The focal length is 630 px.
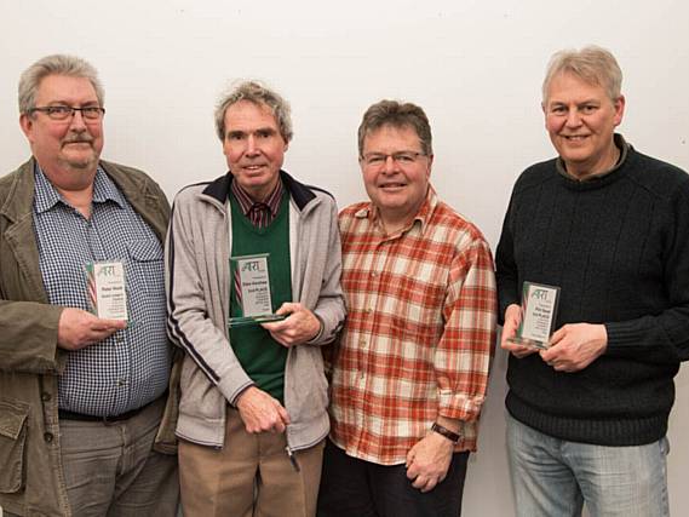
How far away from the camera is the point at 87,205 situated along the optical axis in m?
1.83

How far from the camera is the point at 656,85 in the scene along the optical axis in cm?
214

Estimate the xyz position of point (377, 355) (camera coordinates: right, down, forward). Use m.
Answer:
(0.09, 0.28, 1.83)

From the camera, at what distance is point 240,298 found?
1.69 metres

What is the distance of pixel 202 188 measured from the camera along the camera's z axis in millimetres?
1796

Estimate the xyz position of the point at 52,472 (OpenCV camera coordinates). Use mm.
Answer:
(-787, 578, 1682)

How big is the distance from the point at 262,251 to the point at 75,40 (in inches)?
42.9

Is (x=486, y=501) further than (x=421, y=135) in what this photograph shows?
Yes

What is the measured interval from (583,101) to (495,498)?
148 cm

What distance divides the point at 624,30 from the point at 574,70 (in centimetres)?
68

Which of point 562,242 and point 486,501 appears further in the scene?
point 486,501

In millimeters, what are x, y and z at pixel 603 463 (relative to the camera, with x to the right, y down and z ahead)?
(671, 530, 1651)

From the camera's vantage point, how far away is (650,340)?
5.19ft

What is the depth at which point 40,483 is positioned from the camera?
1685 mm

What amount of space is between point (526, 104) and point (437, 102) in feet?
0.98

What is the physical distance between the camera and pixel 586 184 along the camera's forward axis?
5.52ft

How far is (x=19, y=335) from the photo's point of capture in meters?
1.63

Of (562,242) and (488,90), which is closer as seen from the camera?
(562,242)

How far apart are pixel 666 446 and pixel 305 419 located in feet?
3.22

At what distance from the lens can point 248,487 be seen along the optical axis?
180cm

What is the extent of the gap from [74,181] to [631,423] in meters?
1.64
